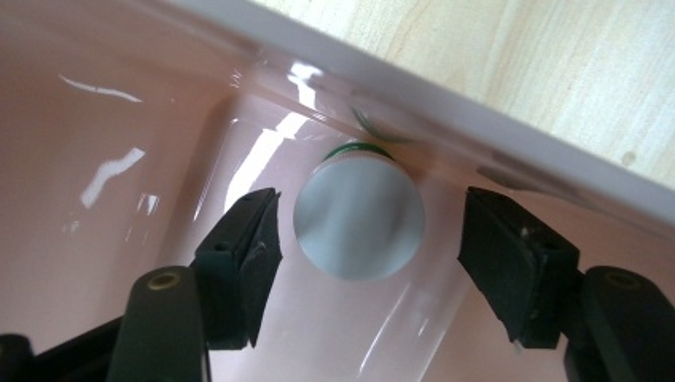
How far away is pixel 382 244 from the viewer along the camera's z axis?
9.0 cm

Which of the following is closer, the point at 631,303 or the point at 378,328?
the point at 631,303

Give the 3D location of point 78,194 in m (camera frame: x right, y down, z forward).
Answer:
(-0.122, 0.002, 0.162)

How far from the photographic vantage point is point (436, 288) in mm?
169

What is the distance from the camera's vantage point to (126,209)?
0.163 meters

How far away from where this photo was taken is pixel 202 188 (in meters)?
0.161

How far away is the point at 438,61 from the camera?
0.151 m

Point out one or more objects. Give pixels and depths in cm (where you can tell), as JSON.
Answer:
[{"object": "box", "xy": [120, 144], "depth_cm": 15.8}, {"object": "green band", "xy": [358, 148]}]

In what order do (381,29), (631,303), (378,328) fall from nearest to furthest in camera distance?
1. (631,303)
2. (381,29)
3. (378,328)

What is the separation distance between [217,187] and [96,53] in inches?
3.06

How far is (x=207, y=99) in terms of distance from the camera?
0.155 m

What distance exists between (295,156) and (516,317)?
0.111m

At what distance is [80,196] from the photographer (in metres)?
0.162

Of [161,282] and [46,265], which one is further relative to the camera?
[46,265]

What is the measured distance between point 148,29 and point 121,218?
0.287 feet

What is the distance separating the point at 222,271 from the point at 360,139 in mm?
102

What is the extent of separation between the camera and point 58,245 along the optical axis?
166 mm

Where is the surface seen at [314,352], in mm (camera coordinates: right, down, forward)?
(-12, 82, 175)
